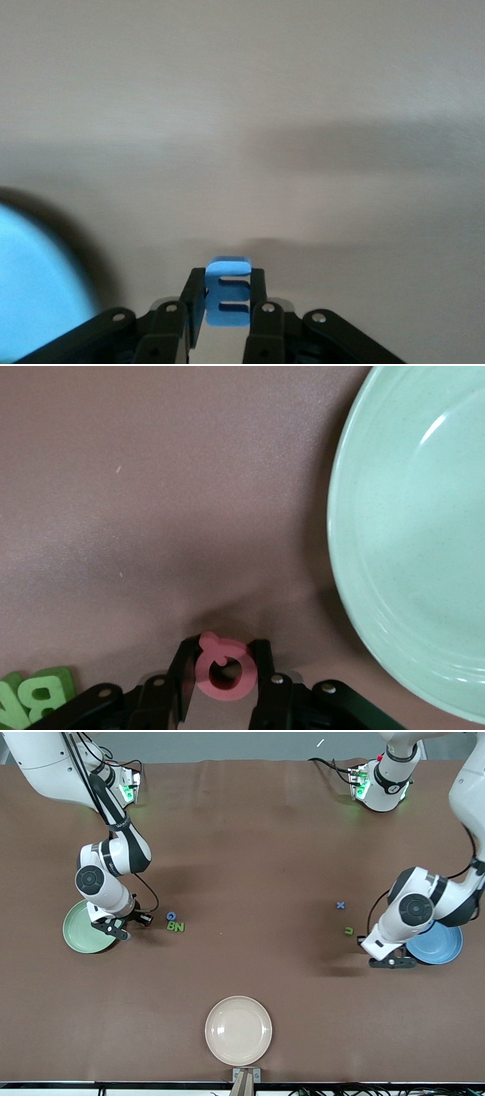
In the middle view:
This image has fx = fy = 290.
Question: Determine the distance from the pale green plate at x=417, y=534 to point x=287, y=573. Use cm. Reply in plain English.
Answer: The real-world distance between the pale green plate at x=417, y=534 and point x=287, y=573 is approximately 6 cm.

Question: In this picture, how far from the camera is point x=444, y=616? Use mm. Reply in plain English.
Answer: Point x=444, y=616 appears at a camera distance of 144 mm.

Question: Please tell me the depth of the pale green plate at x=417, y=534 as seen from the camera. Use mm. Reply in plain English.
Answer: The camera sees the pale green plate at x=417, y=534 at a depth of 138 mm.

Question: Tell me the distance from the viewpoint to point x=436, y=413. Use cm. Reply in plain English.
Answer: Point x=436, y=413 has a depth from the camera of 13 cm.

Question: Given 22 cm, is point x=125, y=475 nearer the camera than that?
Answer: Yes.

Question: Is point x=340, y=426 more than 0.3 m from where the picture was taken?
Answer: No.

